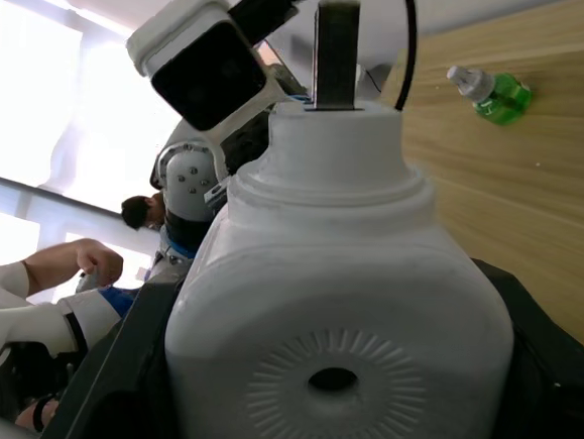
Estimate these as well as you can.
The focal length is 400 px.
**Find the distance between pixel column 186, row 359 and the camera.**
62 mm.

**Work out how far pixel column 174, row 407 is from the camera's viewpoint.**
67 mm.

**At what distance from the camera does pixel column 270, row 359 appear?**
63 mm.

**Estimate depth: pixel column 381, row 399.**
67 mm.

